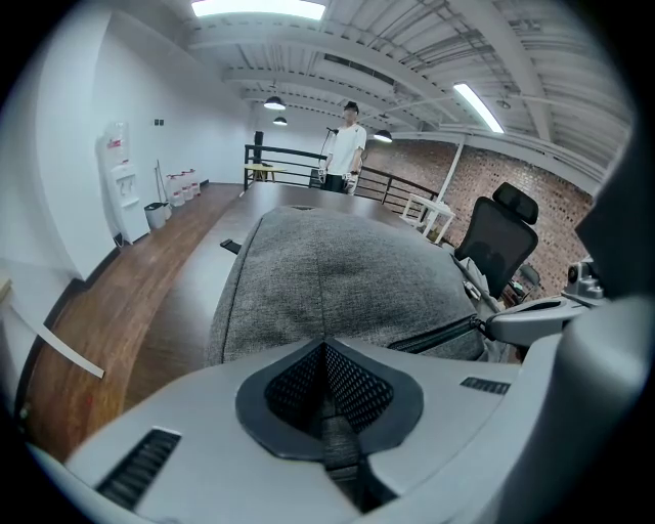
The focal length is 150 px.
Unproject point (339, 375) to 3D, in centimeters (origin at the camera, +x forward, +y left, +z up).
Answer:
(7.8, -0.9, -6.6)

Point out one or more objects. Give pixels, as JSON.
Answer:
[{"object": "chair", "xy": [500, 235]}]

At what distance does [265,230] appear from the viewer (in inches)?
5.96

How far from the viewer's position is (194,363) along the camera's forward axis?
12.1 centimetres

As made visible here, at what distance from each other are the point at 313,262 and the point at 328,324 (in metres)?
0.051

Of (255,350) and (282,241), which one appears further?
(282,241)

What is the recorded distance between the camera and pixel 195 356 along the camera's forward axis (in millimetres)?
127

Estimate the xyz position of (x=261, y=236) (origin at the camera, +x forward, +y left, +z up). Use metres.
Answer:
(0.146, 0.063, 0.026)

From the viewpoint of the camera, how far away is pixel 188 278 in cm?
20.5

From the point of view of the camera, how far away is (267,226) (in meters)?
0.155

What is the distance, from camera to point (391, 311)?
115 millimetres

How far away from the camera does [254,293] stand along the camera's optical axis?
0.360ft

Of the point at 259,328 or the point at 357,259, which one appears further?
the point at 357,259

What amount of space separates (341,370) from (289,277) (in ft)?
0.245

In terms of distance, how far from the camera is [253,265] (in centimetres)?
12.4

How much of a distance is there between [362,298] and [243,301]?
3.64 inches

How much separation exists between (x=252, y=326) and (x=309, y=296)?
0.047 metres
